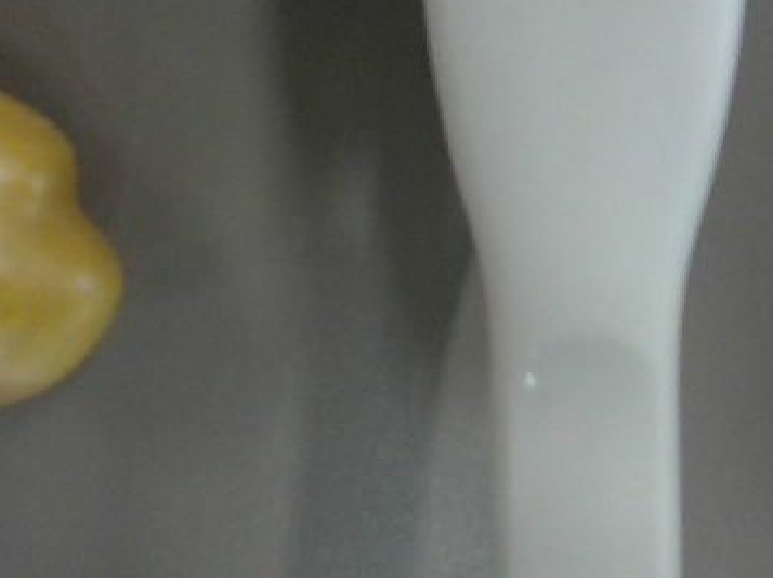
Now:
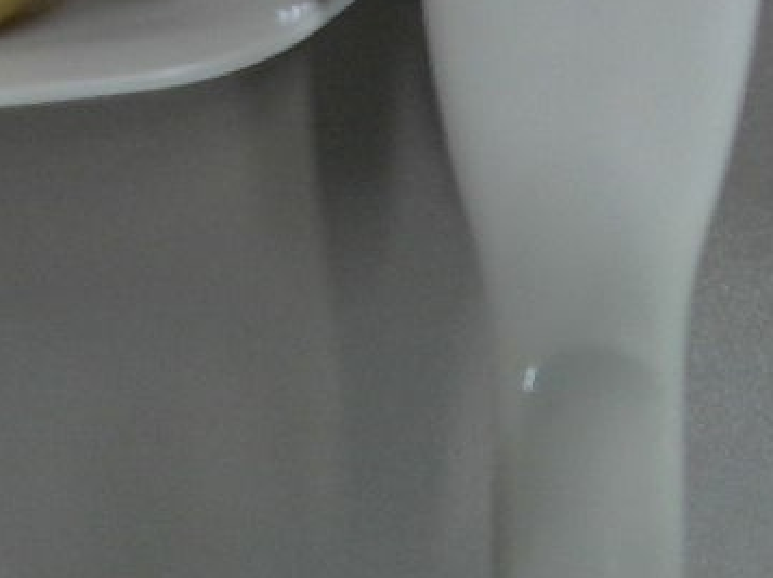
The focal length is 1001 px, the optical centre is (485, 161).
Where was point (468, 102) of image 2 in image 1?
moved
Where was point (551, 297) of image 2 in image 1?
moved
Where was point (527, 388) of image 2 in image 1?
moved
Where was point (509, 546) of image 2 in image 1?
moved
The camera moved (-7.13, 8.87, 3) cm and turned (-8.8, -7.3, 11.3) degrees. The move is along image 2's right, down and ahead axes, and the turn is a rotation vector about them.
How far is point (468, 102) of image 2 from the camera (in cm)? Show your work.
Match in image 1: it moved, so can't triangulate
Depth ~ 10.7 cm
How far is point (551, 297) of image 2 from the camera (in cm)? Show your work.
Match in image 1: it moved, so can't triangulate
Depth ~ 11.0 cm
